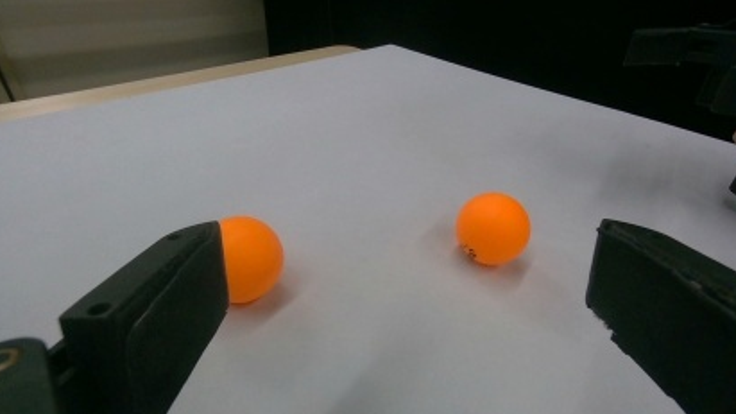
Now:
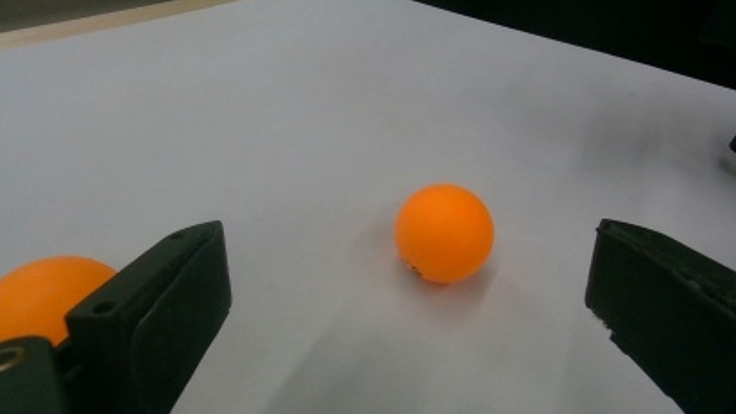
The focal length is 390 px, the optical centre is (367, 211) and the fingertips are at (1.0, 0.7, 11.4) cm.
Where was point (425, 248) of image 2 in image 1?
[479, 235]
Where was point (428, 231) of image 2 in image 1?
[483, 222]
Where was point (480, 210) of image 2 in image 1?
[522, 212]
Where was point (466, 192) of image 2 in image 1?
[511, 199]
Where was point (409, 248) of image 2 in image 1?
[467, 236]
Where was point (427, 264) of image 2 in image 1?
[480, 247]
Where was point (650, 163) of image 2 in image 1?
[663, 198]
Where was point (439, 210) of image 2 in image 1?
[491, 209]
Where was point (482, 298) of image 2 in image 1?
[521, 280]
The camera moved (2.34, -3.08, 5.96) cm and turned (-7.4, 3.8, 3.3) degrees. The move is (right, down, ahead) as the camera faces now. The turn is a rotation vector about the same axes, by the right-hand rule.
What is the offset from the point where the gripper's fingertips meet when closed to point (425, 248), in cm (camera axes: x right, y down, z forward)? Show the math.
Same point in image 1: (479, 235)
Lens distortion: small
With the camera's turn undone = (479, 235) rotated by (7.4, -3.8, -3.3) degrees = (451, 179)
Shift in y = 179 - 248 = -69 px
Pixels from centre = 179 - 211 = -32 px
Depth = (focal length · move down - pixels from centre · move ahead) / shift = (390 · (-3.08) - (-32) · 5.96) / (-69) = (-1201.2 - (-190.72)) / (-69) = -1010.48 / (-69) = 14.6 cm
Right of the camera = (x - centre x) · depth / focal length = (425 - 367) · 14.6 / 390 = 2.2 cm
Down from the camera = (y - centre y) · depth / focal length = (248 - 211) · 14.6 / 390 = 1.4 cm
From the fingertips = (right, down, depth) - fingertips = (2.2, 1.4, 14.6) - (1.0, 0.7, 11.4) = (1.2, 0.7, 3.2) cm
Between the fingers? no
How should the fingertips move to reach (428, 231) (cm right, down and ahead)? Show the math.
Same point in image 1: (483, 222)
Lens distortion: small
With the camera's turn undone = (483, 222) rotated by (7.4, -3.8, -3.3) degrees = (455, 166)
Shift in y = 166 - 231 = -65 px
Pixels from centre = 166 - 211 = -45 px
Depth = (focal length · move down - pixels from centre · move ahead) / shift = (390 · (-3.08) - (-45) · 5.96) / (-65) = (-1201.2 - (-268.2)) / (-65) = -933 / (-65) = 14.4 cm
Right of the camera = (x - centre x) · depth / focal length = (428 - 367) · 14.4 / 390 = 2.3 cm
Down from the camera = (y - centre y) · depth / focal length = (231 - 211) · 14.4 / 390 = 0.7 cm
From the fingertips = (right, down, depth) - fingertips = (2.3, 0.7, 14.4) - (1.0, 0.7, 11.4) = (1.3, 0.0, 3.0) cm
Between the fingers? no
